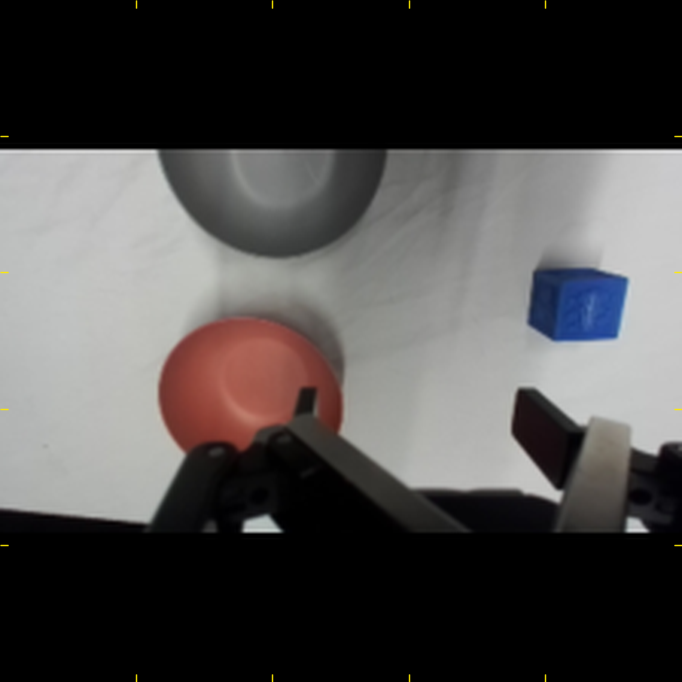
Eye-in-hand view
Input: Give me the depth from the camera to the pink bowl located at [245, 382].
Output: Approximately 15.7in.
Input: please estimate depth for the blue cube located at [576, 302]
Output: Approximately 12.3in.
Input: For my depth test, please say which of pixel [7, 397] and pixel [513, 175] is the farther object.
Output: Pixel [7, 397].
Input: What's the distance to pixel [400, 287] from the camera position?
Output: Approximately 14.4in.
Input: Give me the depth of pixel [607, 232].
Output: Approximately 13.5in.
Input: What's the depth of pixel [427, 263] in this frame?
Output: Approximately 14.0in.
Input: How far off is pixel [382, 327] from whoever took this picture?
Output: Approximately 14.9in.
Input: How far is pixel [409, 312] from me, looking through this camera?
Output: Approximately 14.7in.
